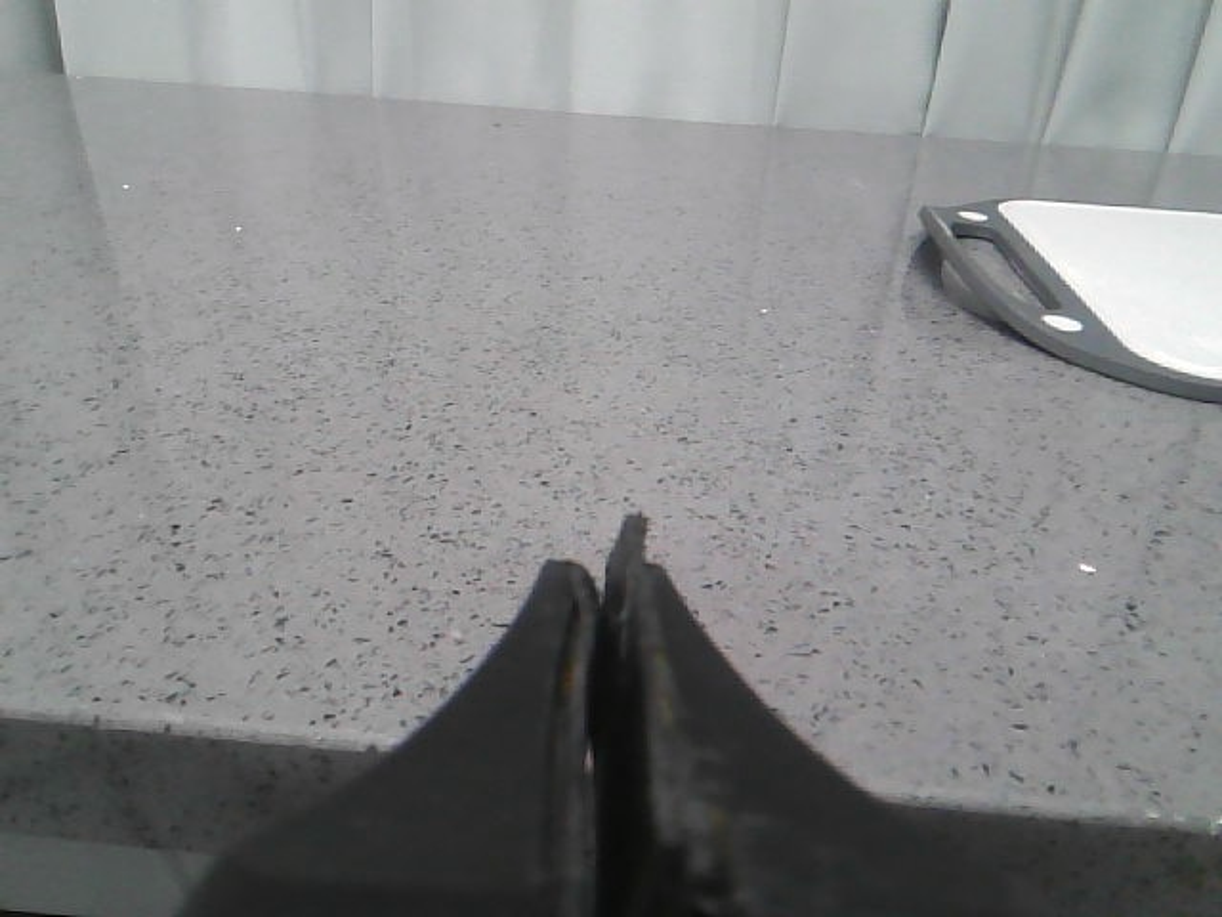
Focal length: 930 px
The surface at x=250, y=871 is 96 mm above the counter.
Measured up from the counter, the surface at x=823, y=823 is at 92 mm.
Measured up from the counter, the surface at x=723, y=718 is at 85 mm.
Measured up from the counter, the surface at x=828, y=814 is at 91 mm.
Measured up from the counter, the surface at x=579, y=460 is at 0 mm.
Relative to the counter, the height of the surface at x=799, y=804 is 91 mm.
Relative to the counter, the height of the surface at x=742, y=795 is 90 mm.
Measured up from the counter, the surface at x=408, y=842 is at 94 mm.
